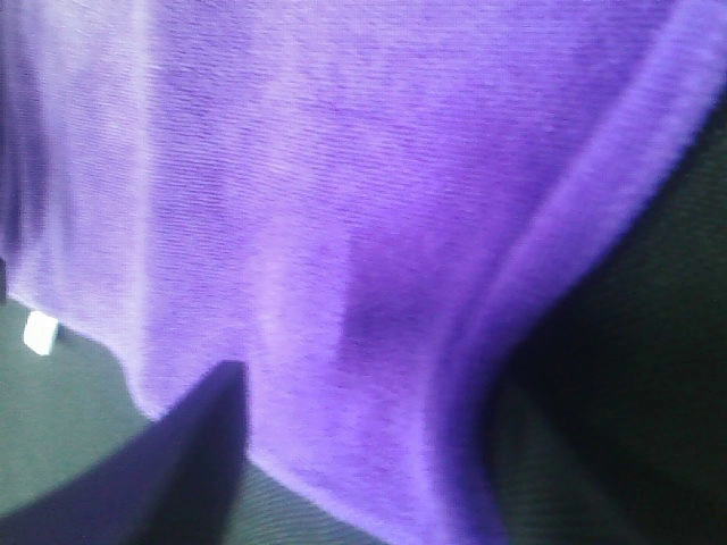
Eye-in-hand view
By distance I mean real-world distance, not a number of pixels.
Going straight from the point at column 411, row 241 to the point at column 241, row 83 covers 6.0 centimetres.
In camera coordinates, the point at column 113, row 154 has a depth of 18.2 centimetres.
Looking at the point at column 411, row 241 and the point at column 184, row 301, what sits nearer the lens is the point at column 411, row 241.
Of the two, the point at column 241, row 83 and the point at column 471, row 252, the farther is the point at column 241, row 83.
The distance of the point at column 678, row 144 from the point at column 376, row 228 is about 6.1 centimetres.
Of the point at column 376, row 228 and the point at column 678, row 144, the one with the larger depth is the point at column 376, row 228.
